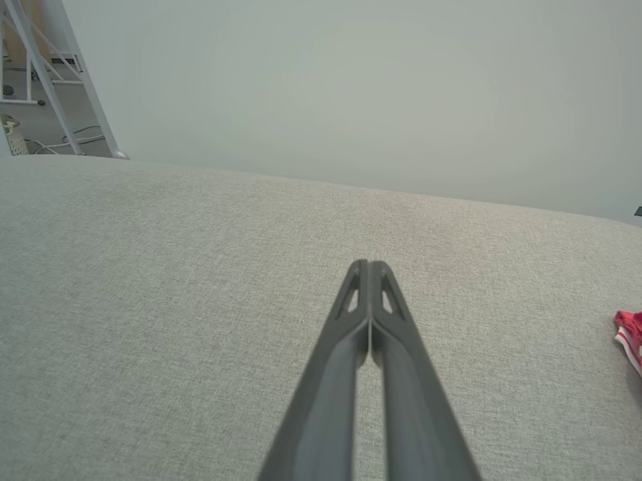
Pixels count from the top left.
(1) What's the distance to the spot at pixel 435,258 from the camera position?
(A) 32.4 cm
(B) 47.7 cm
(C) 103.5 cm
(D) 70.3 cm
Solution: A
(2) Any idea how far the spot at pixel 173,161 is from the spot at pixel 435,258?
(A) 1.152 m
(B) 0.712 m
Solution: B
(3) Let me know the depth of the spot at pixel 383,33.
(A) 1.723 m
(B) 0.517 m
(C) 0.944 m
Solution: B
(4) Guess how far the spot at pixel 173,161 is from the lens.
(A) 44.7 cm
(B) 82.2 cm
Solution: B
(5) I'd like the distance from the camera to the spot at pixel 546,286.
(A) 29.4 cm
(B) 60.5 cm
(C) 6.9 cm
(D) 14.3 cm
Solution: A
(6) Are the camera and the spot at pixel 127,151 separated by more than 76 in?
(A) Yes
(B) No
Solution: B
